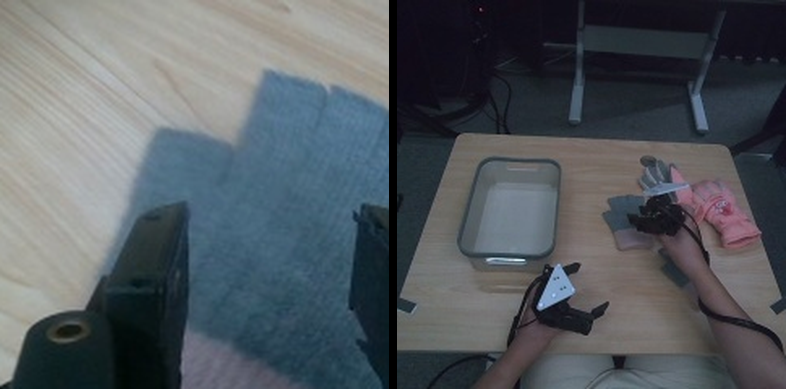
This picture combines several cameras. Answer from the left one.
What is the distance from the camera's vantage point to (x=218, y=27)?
220mm

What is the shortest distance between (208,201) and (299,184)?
30 mm

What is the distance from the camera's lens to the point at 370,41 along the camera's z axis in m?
0.212

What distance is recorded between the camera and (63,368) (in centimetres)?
6.2

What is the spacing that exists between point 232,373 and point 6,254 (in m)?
0.085

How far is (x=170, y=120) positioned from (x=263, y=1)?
0.075m

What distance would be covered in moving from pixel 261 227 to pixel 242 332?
3.5 cm

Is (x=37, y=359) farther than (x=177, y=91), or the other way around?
(x=177, y=91)

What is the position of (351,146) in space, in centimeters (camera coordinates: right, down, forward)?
(5.3, -1.6, 17.3)

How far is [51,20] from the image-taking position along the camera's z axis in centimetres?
22.7

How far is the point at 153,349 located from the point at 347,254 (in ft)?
0.308

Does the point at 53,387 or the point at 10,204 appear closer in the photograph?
the point at 53,387

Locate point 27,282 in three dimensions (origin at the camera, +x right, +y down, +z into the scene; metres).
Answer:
(-0.052, 0.028, 0.164)

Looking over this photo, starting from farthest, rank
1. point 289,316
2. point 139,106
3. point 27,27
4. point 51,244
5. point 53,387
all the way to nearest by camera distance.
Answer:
point 27,27
point 139,106
point 51,244
point 289,316
point 53,387

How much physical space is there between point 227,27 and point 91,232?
0.349 ft

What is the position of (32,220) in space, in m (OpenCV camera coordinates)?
(-0.054, 0.009, 0.175)

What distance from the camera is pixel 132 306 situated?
0.238 feet

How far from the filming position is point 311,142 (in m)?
0.175

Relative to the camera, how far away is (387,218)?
9.4 centimetres

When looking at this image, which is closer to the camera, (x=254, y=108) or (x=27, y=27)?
(x=254, y=108)

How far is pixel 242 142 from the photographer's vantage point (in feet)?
0.589

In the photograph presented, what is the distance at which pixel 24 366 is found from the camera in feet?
0.204

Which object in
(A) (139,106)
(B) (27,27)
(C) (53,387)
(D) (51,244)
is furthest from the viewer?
(B) (27,27)
